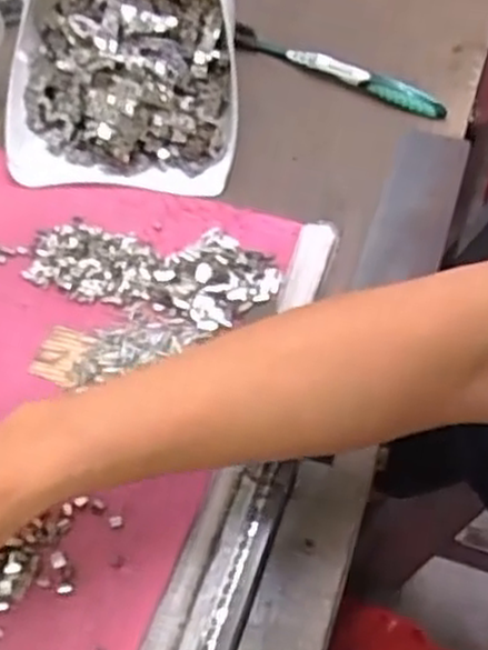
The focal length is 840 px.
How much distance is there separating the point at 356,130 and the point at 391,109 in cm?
3.4

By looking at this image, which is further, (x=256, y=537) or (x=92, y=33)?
(x=92, y=33)

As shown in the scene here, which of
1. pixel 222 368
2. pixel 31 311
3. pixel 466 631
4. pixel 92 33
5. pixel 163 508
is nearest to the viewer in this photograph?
pixel 222 368

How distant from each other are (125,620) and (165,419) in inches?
4.10

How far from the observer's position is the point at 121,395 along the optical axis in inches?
14.09

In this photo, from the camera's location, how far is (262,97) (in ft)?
2.062

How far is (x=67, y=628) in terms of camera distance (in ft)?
1.277

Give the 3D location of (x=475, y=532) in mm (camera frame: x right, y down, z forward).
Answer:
(268, 241, 973)

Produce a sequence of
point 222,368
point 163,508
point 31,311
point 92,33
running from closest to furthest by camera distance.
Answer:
point 222,368 < point 163,508 < point 31,311 < point 92,33

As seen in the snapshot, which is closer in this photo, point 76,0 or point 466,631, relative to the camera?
point 76,0

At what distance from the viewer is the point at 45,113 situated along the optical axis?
57.8cm

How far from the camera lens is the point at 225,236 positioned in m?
0.525

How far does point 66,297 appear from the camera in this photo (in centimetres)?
50.0

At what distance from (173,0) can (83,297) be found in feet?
0.788

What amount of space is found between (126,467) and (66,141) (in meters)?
0.290

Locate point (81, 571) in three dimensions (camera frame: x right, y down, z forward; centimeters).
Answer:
(-7.7, 11.8, 40.5)

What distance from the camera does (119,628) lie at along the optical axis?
0.390m

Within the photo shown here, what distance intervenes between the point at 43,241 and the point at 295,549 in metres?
0.243

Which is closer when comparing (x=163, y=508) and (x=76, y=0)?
(x=163, y=508)

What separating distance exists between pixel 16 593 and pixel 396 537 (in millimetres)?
682

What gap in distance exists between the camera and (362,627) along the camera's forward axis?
104.7 cm

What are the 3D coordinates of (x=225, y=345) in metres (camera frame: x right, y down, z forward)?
(-0.008, 0.009, 0.378)

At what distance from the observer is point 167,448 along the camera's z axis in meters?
0.363
